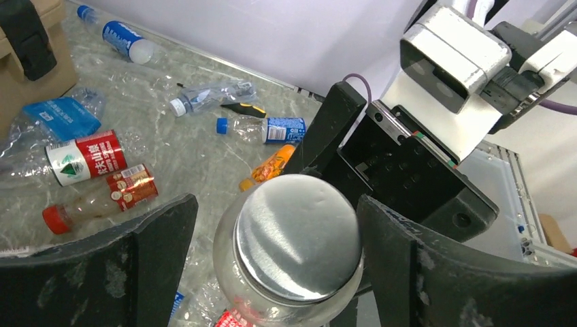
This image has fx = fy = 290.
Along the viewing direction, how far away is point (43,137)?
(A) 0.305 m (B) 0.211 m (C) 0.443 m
C
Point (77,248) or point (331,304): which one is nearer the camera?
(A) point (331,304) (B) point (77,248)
B
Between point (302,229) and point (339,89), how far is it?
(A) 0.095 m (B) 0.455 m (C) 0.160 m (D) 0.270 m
A
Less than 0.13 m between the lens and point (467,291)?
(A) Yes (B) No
A
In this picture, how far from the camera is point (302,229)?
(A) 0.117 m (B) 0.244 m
A
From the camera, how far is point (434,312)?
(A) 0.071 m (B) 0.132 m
A
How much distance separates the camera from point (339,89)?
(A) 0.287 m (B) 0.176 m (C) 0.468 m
B
